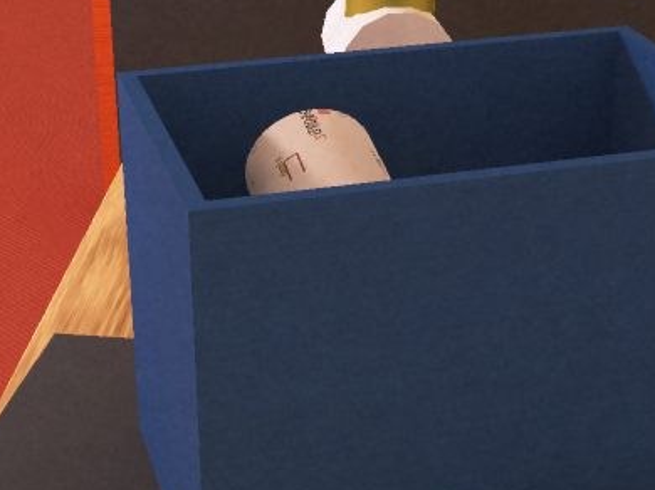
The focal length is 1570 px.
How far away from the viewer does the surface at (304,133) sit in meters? 0.813 metres.
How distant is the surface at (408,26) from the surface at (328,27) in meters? 0.090 metres.
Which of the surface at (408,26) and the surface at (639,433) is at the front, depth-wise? The surface at (639,433).
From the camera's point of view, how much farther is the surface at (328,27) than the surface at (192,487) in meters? 0.421 metres.
